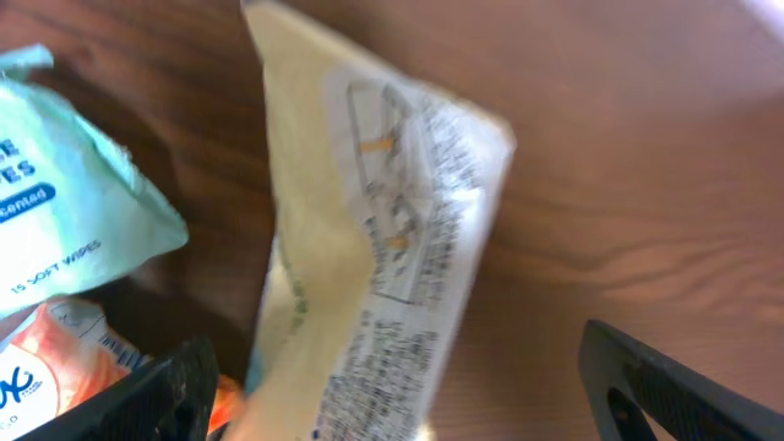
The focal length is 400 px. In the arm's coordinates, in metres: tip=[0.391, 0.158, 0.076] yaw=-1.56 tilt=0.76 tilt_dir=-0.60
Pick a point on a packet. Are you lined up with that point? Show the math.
Packet: pixel (88, 218)
Spot straight below the gripper: (387, 364)
Error right in the picture ≈ -0.069 m
Error up in the picture ≈ 0.036 m
Picture right, in the arm's axes = (cos(yaw), sin(yaw)) = (cos(-1.56), sin(-1.56)) = (0.011, -1.000)
Picture up, in the arm's axes = (-sin(yaw), cos(yaw)) = (1.000, 0.011)
Move = error right * picture right + error up * picture up = -0.069 * (0.011, -1.000) + 0.036 * (1.000, 0.011) = (0.035, 0.069) m
New position = tip + move = (0.391, 0.158) + (0.035, 0.069) = (0.426, 0.227) m
Distance to move = sqrt(0.035^2 + 0.069^2) = 0.077 m
Lined up (within 0.02 m)? 0.077 >= 0.02, so no
